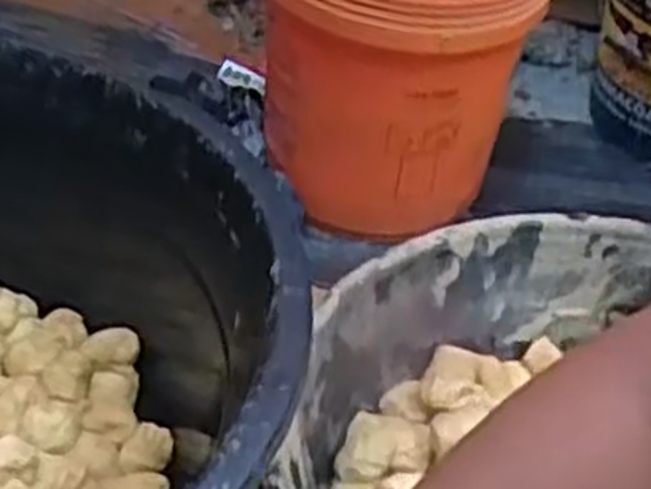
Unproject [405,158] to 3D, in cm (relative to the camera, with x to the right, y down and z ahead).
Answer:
(8.3, -8.9, 112.2)

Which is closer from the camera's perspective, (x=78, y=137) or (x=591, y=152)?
(x=78, y=137)

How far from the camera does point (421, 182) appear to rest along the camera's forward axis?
1.157m

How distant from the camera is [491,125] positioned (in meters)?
1.113

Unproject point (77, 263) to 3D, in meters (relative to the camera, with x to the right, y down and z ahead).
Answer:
(-0.251, 0.019, 1.123)

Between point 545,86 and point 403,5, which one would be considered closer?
point 403,5

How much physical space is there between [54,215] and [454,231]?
0.403 metres

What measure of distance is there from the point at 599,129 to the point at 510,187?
0.154 meters

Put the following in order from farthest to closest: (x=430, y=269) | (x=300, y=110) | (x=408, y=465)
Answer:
(x=300, y=110) → (x=430, y=269) → (x=408, y=465)

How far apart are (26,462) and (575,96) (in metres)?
0.880

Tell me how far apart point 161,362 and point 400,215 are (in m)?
0.326

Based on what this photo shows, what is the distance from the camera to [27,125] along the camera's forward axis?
1.028m

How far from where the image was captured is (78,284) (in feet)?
3.730

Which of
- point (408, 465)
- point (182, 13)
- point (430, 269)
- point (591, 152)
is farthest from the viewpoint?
point (182, 13)

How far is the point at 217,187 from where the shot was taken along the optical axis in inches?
35.42

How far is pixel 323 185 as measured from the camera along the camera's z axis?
3.845 feet

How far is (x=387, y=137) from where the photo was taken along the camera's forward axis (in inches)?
42.99

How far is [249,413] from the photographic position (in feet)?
2.158

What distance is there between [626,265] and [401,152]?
10.13 inches

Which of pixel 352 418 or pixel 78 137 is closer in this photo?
pixel 352 418

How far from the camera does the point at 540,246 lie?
999 millimetres

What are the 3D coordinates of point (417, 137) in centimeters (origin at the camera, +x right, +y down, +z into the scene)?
(9.4, -10.8, 109.8)

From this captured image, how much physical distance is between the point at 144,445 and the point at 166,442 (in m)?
0.019
